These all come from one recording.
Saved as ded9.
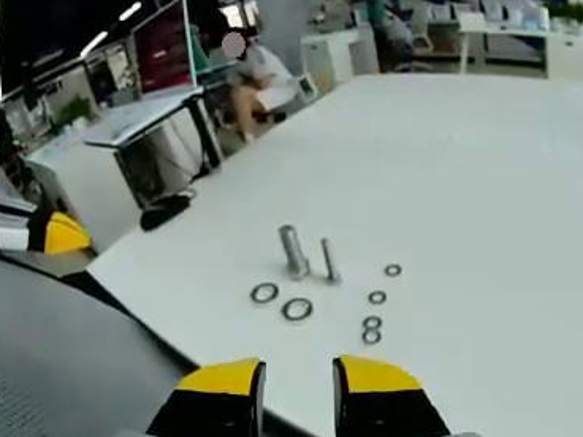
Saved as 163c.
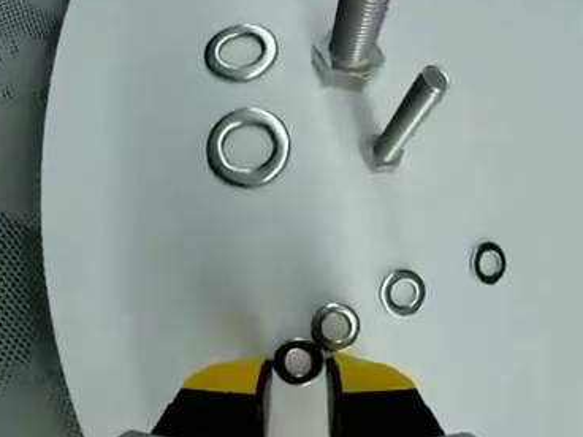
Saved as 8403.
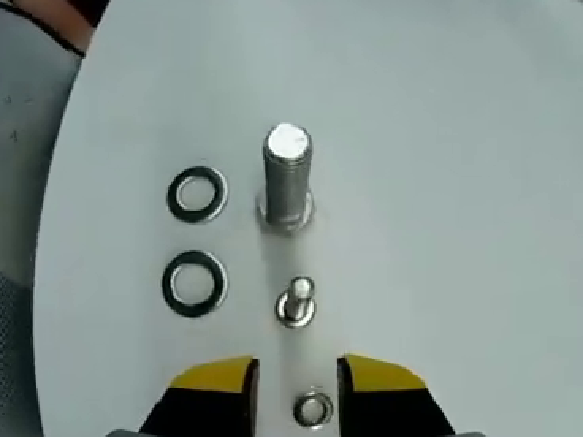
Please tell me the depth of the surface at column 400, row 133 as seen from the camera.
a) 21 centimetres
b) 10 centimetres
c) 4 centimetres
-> a) 21 centimetres
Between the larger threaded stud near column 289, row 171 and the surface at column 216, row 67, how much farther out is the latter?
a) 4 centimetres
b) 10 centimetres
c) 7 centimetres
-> b) 10 centimetres
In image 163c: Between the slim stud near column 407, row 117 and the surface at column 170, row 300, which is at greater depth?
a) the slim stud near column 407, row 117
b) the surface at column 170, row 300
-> b) the surface at column 170, row 300
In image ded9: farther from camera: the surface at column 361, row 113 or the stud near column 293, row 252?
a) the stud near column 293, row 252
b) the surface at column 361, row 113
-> b) the surface at column 361, row 113
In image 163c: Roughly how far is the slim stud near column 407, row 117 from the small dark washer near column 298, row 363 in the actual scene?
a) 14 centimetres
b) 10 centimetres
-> b) 10 centimetres
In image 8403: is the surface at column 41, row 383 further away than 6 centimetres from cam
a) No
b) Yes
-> b) Yes
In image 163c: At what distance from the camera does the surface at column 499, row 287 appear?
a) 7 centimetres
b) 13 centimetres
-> b) 13 centimetres
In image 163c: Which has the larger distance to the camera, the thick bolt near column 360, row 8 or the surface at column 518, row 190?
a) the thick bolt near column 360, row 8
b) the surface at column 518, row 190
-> b) the surface at column 518, row 190
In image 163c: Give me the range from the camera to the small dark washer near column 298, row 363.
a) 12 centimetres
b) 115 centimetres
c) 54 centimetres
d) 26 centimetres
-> a) 12 centimetres
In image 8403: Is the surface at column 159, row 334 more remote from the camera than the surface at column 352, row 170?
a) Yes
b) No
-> b) No
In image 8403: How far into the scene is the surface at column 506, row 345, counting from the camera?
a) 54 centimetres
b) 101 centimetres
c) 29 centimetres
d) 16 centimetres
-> d) 16 centimetres
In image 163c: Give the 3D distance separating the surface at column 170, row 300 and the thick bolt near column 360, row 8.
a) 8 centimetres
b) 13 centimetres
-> b) 13 centimetres
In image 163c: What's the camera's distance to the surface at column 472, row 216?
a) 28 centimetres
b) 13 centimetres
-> b) 13 centimetres
